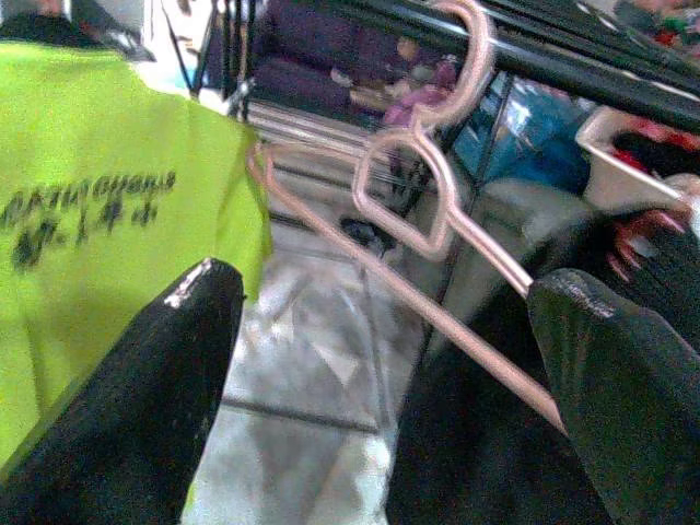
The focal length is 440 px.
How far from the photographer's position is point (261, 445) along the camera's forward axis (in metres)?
0.898

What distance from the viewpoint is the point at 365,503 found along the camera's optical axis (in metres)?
0.863

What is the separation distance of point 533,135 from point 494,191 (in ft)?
0.650

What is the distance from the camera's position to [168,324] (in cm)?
6.9

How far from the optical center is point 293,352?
111.9 centimetres

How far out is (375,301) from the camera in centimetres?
135.4

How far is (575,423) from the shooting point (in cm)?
8.4

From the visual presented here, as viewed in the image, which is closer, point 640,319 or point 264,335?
point 640,319

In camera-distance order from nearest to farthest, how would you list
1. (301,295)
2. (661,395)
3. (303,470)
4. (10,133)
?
(661,395), (10,133), (303,470), (301,295)

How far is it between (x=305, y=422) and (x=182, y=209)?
692 mm

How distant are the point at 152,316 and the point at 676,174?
105.0cm

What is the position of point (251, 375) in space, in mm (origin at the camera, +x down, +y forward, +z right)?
(277, 1035, -232)

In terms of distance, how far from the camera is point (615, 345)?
7.2cm

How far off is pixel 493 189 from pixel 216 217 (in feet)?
2.559

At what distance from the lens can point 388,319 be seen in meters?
1.297

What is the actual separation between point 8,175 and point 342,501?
0.807m

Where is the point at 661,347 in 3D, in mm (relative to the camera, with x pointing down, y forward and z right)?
(14, 66, 47)

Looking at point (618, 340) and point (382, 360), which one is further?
point (382, 360)

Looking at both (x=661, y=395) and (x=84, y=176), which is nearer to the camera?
(x=661, y=395)

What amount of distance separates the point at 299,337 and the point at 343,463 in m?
0.358

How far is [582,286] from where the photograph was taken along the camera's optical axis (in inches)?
3.35

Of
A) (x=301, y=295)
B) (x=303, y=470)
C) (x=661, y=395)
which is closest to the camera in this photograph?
(x=661, y=395)

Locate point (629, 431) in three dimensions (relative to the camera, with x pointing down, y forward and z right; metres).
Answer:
(0.027, 0.069, 0.044)
